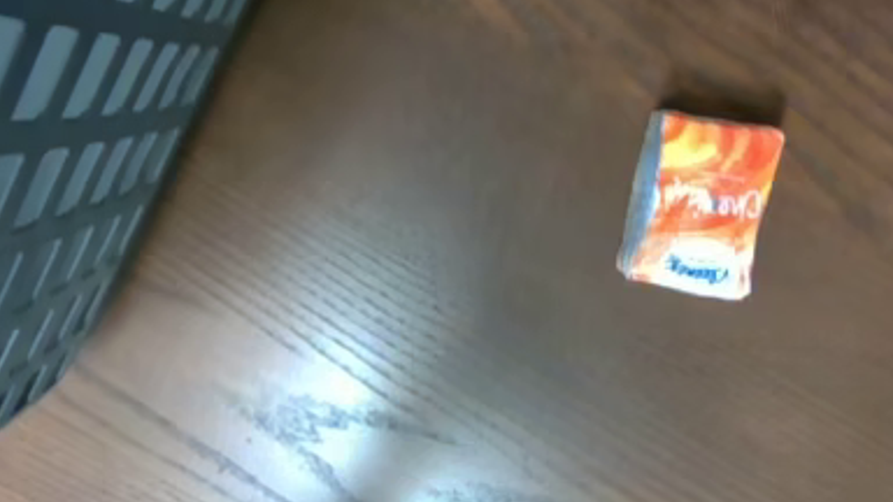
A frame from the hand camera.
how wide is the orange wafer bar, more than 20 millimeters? yes
